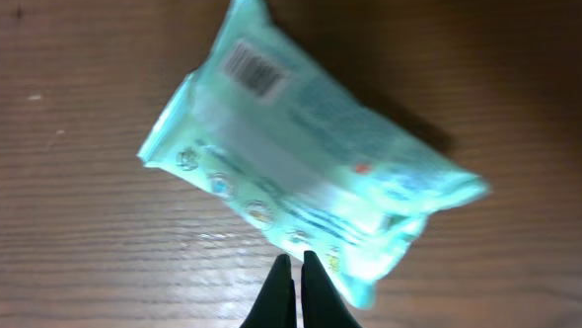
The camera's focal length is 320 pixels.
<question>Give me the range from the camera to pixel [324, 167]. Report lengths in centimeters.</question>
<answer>around 13.9 cm</answer>
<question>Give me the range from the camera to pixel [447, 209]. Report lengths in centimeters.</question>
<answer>around 16.1 cm</answer>
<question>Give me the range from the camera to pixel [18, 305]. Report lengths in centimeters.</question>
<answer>around 15.3 cm</answer>
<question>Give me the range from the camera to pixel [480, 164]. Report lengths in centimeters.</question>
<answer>around 15.9 cm</answer>
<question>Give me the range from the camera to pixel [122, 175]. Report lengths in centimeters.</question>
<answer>around 14.8 cm</answer>
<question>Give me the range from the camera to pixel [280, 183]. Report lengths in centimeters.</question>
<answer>around 14.1 cm</answer>
